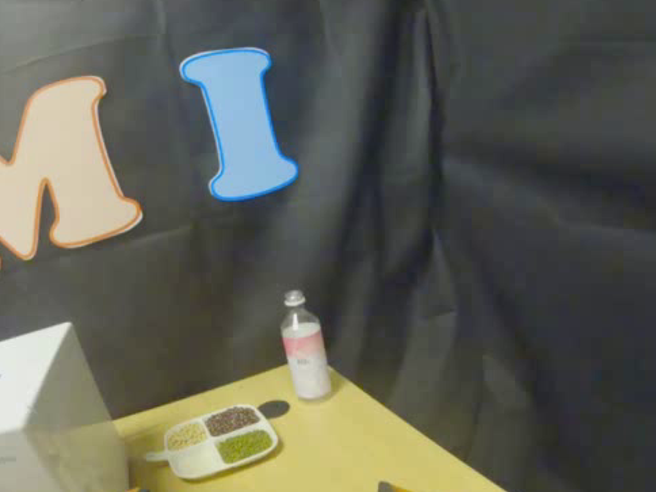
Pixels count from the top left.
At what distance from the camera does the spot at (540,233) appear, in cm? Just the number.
68.2
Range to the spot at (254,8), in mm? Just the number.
673
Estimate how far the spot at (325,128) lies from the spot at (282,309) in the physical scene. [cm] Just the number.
37.1
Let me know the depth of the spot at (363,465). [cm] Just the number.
44.5
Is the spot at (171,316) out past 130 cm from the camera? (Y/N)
N
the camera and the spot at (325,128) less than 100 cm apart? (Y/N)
Y
